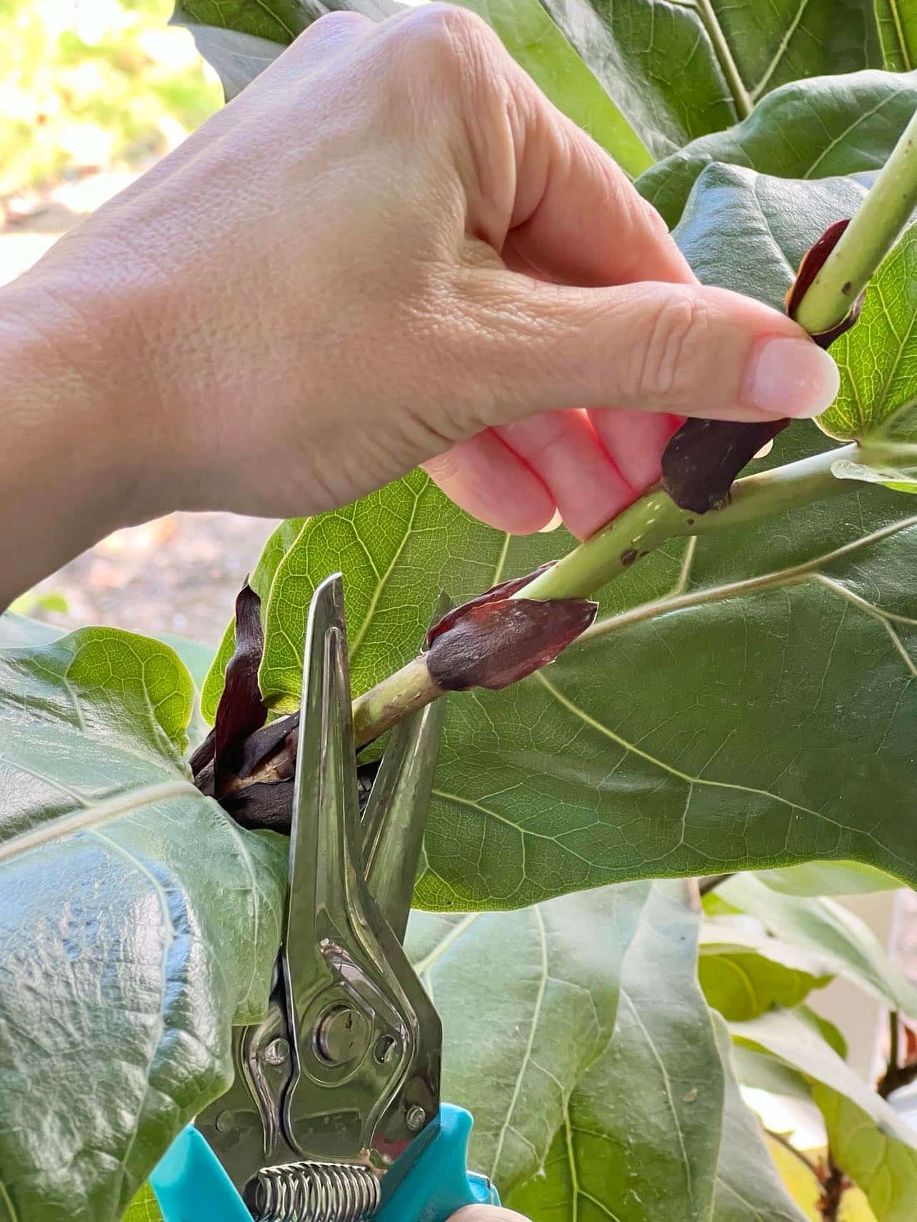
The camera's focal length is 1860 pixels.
- Check whether the width of the metal shear blade located at x=340, y=951 is under 37 mm. (yes/no)
- Yes
- In this picture, how far from the camera is the metal shear blade located at x=340, y=951, in millimetres?
- Around 320 mm
- Longest visible extent of the metal shear blade located at x=340, y=951, in millimetres?
- Around 100 mm
